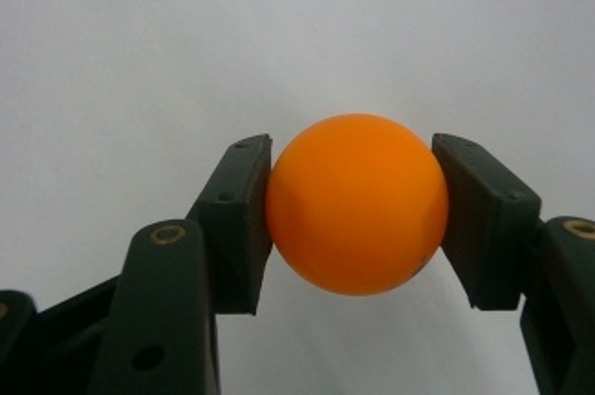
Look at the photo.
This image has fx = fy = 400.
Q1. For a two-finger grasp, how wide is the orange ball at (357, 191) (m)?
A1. 0.042m

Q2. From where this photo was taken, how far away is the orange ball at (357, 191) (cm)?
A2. 8.7cm

